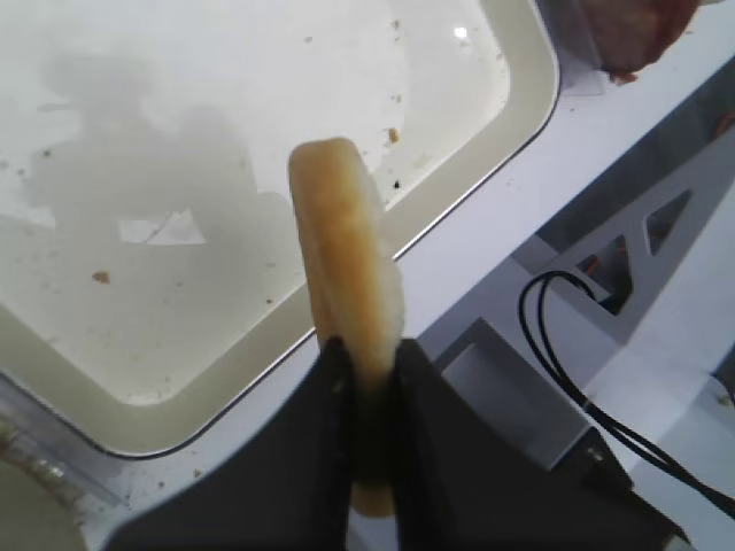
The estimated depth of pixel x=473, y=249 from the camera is 29.9 centimetres.
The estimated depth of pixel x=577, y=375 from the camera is 47.4 centimetres.
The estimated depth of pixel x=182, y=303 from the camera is 24.2 centimetres.
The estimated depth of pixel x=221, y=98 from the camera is 22.6 centimetres.
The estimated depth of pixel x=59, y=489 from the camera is 23.8 centimetres.
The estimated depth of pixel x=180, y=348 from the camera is 24.8 centimetres.
